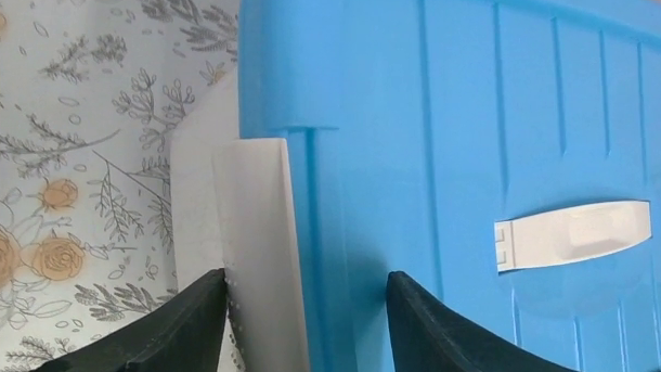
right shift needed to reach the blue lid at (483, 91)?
Yes

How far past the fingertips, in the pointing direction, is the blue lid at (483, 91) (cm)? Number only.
8

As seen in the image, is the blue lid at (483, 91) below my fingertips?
No

